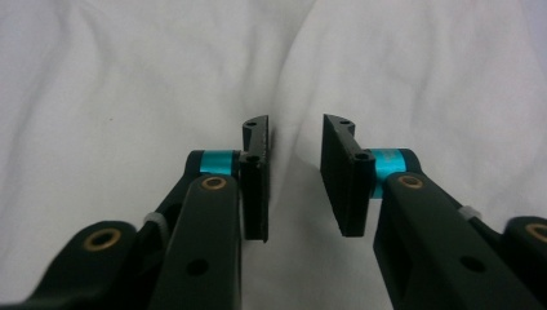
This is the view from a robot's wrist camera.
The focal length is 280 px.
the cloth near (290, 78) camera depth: 12.3 cm
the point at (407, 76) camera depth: 12.5 cm
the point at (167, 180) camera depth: 10.7 cm
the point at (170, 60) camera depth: 13.3 cm
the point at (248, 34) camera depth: 13.7 cm
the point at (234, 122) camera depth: 11.7 cm
